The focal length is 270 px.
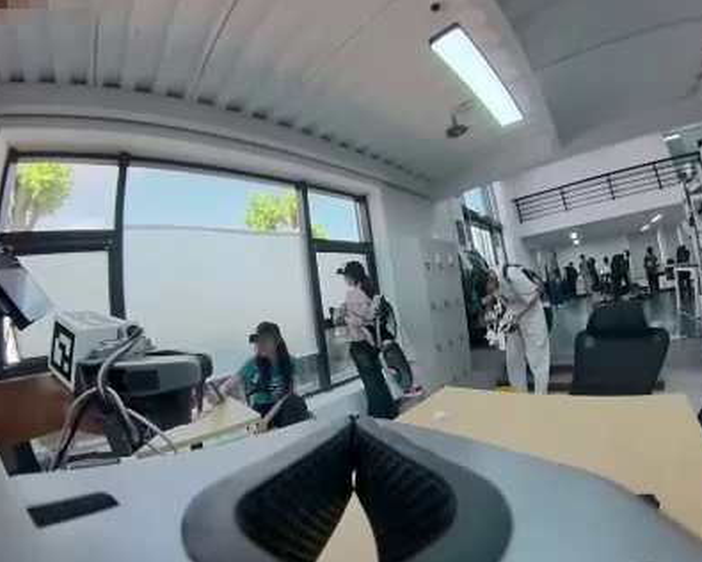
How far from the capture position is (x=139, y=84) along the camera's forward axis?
136.8 centimetres

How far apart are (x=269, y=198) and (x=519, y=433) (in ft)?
8.672

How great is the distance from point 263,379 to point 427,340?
174.9cm

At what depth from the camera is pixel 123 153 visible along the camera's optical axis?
165.3 cm

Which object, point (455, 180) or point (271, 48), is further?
point (455, 180)

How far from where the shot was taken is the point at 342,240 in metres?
3.023

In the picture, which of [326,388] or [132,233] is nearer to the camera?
[132,233]

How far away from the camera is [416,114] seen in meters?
2.263

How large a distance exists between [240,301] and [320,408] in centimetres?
119.0

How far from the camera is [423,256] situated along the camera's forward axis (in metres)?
2.829

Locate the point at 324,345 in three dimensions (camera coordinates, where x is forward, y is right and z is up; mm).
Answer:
(2678, -272, -659)

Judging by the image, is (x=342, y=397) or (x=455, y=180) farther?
(x=455, y=180)

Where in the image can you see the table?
(590,449)

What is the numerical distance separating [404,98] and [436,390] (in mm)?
2885

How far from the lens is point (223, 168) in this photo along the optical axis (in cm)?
223.6

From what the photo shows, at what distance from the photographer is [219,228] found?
2216mm

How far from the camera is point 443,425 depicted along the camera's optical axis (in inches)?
32.94

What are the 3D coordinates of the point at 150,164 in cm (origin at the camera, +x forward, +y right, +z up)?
(182.9, -165.4, 96.1)
